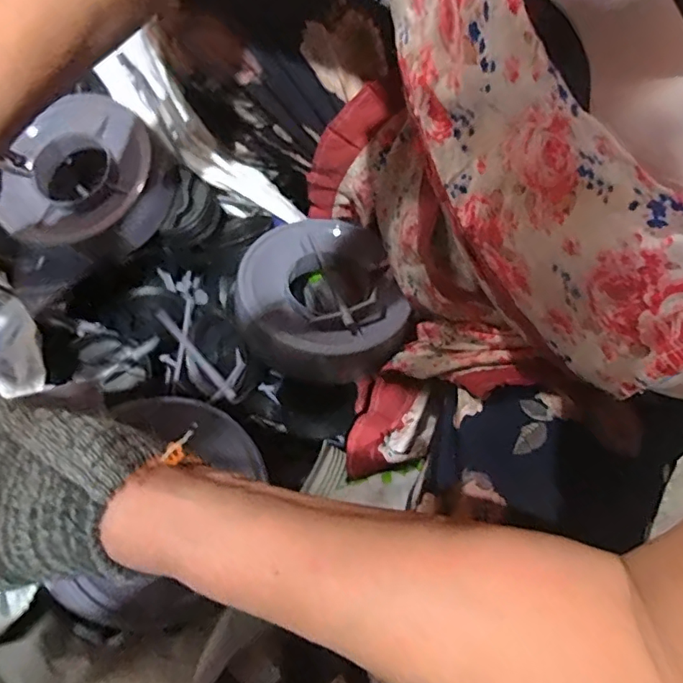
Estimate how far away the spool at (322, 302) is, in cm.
46.7
